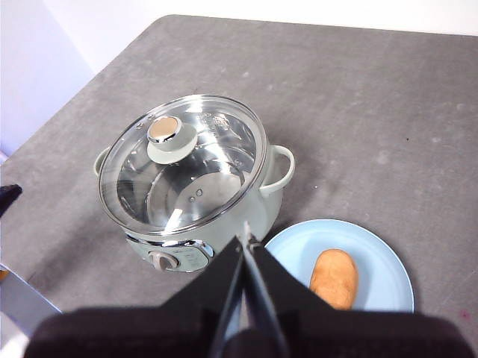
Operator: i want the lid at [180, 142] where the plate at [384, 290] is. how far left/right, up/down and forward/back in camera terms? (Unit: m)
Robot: Right: 0.255 m / down: 0.186 m / back: 0.003 m.
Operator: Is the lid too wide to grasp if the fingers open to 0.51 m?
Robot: No.
